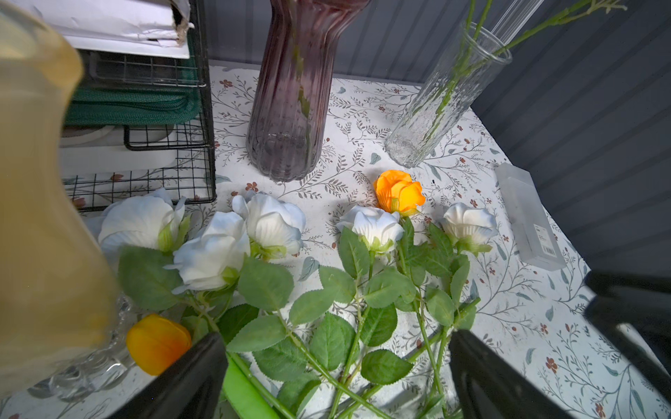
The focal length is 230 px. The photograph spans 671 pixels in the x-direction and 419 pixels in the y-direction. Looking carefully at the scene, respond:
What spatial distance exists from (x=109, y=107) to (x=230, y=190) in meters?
0.135

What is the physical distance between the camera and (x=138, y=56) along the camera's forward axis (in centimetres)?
17.5

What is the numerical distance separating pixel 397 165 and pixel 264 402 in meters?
0.367

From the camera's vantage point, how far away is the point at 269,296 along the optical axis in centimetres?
19.9

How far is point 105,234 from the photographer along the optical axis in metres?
0.190

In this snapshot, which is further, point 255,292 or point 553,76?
point 553,76

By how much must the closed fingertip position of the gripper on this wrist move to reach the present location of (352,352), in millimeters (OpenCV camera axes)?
(17, 92, 153)

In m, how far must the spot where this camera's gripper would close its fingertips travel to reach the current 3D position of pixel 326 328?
0.163

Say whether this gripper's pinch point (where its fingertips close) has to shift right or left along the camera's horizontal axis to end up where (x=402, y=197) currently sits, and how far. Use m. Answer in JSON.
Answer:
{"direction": "right", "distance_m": 0.092}

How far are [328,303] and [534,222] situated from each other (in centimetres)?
43.7

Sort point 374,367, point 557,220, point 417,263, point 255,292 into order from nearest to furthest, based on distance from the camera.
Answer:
point 255,292 < point 374,367 < point 417,263 < point 557,220

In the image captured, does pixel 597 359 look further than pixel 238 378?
Yes

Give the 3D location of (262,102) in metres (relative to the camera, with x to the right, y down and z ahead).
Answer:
(-0.079, -0.109, 0.255)

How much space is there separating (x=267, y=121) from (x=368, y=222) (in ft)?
0.519

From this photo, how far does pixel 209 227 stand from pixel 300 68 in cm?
15.7

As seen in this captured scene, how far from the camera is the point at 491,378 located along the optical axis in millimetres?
70

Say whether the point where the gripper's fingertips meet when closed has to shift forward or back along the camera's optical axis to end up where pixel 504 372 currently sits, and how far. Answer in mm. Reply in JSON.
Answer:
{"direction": "back", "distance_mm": 25}

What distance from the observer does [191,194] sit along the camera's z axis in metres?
0.281

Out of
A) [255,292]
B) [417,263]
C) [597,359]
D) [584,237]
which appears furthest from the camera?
[584,237]

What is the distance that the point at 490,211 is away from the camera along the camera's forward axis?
45.5 cm

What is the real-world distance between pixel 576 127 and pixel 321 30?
0.605 metres

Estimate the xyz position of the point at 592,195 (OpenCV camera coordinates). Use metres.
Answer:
(0.536, -0.027, 0.487)

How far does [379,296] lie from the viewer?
25.9 centimetres

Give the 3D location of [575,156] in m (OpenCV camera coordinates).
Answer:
(0.516, -0.107, 0.504)

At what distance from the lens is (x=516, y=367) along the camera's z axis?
0.312m

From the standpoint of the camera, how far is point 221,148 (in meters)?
0.327

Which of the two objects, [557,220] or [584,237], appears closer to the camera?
[584,237]
